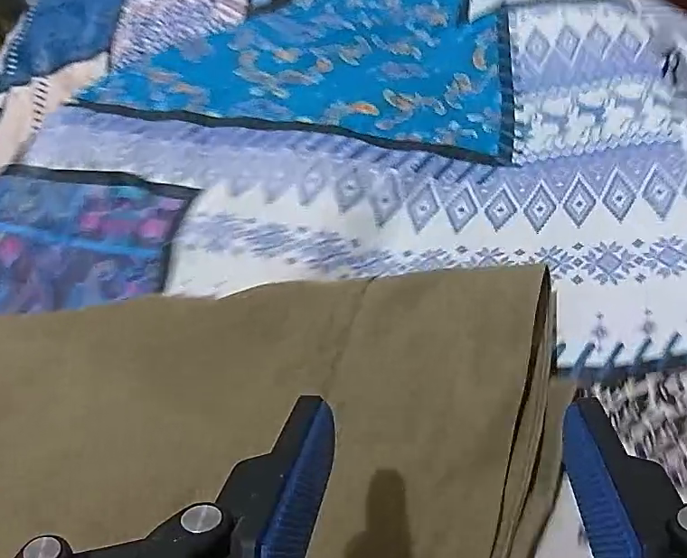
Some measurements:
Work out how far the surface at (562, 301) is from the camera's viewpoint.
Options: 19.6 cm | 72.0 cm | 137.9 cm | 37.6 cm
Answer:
19.6 cm
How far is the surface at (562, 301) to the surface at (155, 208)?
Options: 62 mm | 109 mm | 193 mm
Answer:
193 mm
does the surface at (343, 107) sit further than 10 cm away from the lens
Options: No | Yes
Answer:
Yes
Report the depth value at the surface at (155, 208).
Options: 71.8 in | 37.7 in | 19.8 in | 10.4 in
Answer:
10.4 in
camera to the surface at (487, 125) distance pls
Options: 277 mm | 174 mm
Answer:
277 mm
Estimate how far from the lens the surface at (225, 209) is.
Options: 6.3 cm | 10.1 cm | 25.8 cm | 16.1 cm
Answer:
25.8 cm
